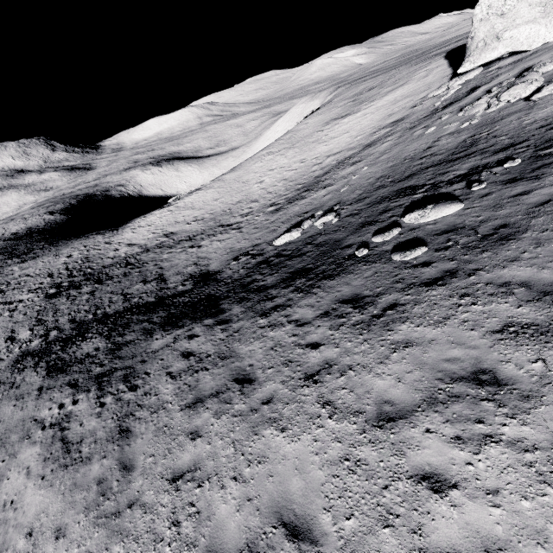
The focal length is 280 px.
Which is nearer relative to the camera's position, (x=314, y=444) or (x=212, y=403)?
(x=314, y=444)

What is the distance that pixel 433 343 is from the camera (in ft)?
20.2

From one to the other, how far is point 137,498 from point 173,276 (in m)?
18.4

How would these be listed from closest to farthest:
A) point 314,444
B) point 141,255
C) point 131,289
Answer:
point 314,444 < point 131,289 < point 141,255

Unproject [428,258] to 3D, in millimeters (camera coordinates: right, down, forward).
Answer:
(4717, -551, 8602)

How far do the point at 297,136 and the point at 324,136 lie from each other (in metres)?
8.49

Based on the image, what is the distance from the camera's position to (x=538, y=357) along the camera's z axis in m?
4.90

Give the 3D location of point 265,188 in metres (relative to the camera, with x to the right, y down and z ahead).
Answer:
(-1.39, -11.28, 35.56)

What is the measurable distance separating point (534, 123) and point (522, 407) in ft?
46.8

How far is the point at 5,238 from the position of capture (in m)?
66.6

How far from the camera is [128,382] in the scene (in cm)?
1204

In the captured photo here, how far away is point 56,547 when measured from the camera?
7008 millimetres

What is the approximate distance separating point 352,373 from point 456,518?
3.01m

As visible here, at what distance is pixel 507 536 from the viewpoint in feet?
11.7

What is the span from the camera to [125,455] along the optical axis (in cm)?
848

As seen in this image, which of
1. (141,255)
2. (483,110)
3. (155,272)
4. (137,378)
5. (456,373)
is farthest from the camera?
(141,255)

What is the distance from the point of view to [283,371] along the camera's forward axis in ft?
25.8

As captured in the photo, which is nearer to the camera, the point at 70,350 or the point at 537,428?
the point at 537,428

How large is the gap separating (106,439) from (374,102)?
1762 inches

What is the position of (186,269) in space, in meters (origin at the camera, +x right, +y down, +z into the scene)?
(-7.84, -0.64, 24.02)

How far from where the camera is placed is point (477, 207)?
378 inches

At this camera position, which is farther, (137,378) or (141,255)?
(141,255)

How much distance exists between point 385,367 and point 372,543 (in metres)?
3.05
